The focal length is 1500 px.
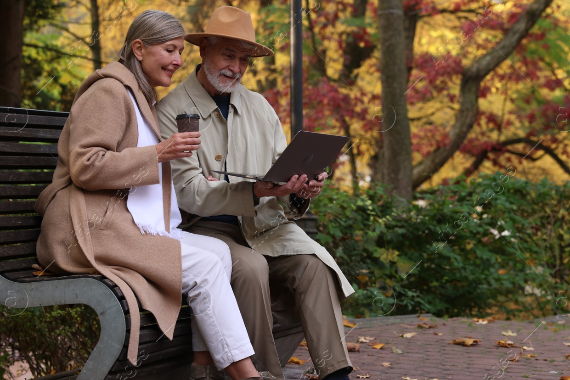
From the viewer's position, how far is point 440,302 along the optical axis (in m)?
15.4

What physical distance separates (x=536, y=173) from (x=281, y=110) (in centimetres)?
874

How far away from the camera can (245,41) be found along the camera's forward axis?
744cm

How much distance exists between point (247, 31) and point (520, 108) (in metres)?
20.5

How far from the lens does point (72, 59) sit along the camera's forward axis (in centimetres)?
1909

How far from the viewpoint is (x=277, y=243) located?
735cm

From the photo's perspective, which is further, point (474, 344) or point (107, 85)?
point (474, 344)

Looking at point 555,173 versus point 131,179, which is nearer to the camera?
point 131,179

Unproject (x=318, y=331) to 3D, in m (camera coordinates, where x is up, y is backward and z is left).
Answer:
(-0.65, -6.86, -0.15)

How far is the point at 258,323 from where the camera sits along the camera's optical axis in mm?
6837

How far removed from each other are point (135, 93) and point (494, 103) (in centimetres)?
2238

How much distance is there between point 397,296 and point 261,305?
8.01 meters

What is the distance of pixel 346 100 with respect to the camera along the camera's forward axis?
2344 centimetres

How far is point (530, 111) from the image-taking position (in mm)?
26494

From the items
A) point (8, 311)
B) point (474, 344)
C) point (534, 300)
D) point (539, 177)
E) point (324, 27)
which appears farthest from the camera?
point (539, 177)

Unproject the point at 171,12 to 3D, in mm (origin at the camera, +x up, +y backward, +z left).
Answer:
(3571, -30130, 2276)

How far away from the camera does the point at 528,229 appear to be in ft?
53.8

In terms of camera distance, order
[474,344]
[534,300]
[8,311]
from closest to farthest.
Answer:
[8,311]
[474,344]
[534,300]

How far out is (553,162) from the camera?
31762 mm

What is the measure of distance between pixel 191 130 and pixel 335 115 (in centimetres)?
1717

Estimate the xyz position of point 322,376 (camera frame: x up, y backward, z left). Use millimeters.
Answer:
(-844, -6771, -168)

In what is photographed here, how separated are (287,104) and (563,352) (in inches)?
568
